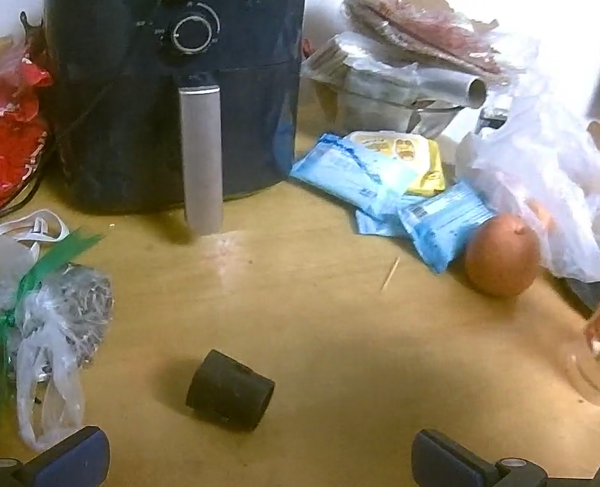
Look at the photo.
Depth estimate for the dark air fryer at [173, 69], please. Use inches. Roughly is fine.
Answer: 15 inches.
Which object lies further away from the lens, the spot at pixel [163, 174] or the small black cylinder at [229, 391]?
Answer: The spot at pixel [163, 174].
Looking at this photo, is the spot at pixel [255, 406] or the spot at pixel [423, 62] farther from where the picture was taken?
Answer: The spot at pixel [423, 62].
Which sits closer to the camera, the spot at pixel [370, 478] or the spot at pixel [416, 97], in this frame?
Answer: The spot at pixel [370, 478].
